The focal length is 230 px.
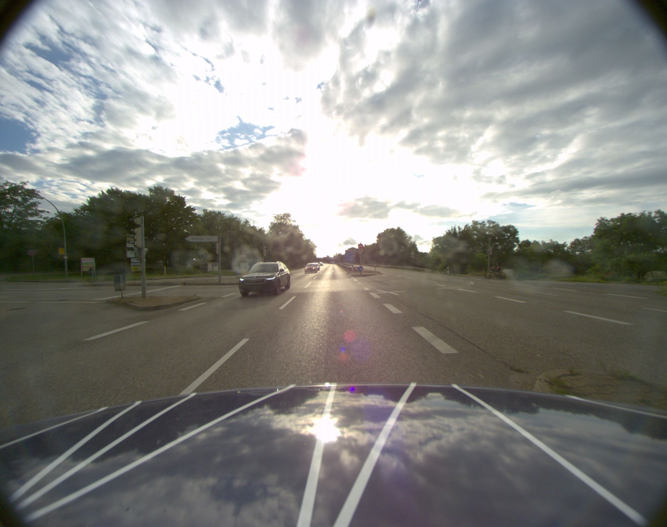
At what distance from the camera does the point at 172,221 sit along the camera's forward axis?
1434 inches

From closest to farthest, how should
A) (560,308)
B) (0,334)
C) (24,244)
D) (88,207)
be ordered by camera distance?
(0,334) → (560,308) → (88,207) → (24,244)

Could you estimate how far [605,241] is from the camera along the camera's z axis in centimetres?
4381

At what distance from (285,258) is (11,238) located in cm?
4360

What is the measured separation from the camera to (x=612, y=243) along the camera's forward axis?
145ft

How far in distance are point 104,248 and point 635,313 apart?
42.3 m

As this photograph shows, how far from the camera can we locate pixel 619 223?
4587cm

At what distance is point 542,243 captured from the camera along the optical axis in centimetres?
6706

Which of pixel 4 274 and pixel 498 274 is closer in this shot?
pixel 498 274

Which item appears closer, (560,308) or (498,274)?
(560,308)

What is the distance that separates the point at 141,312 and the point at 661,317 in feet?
55.5

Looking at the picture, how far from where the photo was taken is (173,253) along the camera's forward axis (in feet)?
112

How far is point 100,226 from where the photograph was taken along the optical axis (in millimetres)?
28121

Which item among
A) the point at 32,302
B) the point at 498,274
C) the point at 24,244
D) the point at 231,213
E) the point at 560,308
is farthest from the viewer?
the point at 231,213

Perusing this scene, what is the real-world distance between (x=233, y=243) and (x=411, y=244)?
48.9m

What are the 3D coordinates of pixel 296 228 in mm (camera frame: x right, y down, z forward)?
(-11351, -11376, 70207)

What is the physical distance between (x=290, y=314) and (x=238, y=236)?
62663 mm

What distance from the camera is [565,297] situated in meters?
11.6

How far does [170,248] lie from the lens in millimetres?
34769

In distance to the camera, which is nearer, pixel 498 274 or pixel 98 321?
pixel 98 321

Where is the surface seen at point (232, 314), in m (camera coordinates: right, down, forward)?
(-3.49, 1.64, 7.97)

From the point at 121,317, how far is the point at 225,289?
8020 millimetres

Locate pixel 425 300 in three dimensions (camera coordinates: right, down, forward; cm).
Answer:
(374, 141, 970)
